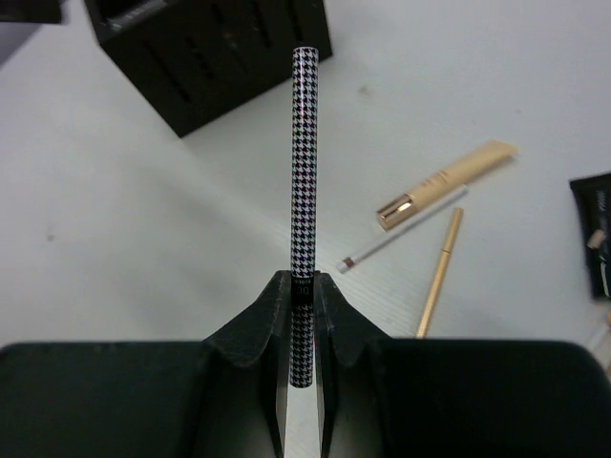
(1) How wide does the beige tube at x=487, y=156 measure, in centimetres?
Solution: roughly 1.9 cm
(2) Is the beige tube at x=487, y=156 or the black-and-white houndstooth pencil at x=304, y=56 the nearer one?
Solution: The black-and-white houndstooth pencil, by the look of it.
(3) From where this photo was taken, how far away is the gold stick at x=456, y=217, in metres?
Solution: Somewhere near 0.304 m.
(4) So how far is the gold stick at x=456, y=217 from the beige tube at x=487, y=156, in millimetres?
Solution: Close to 57 mm.
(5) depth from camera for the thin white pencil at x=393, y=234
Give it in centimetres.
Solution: I'd estimate 31.0 cm.
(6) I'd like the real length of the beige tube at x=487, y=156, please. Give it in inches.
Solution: It's 5.0 in long.
